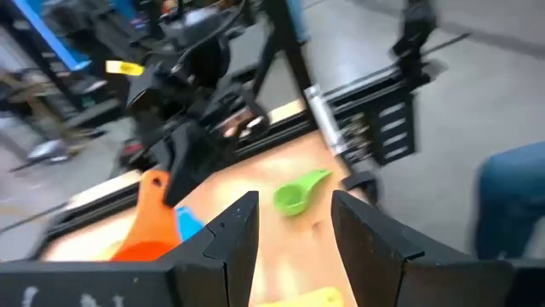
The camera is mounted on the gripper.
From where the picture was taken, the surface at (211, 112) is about 27.1 cm away.
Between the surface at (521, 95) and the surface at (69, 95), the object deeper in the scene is the surface at (521, 95).
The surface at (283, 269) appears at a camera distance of 40.1 cm.
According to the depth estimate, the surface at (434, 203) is 125.9 cm from the camera.
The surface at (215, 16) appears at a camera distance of 30.8 cm.
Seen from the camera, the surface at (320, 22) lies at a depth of 397.0 cm.
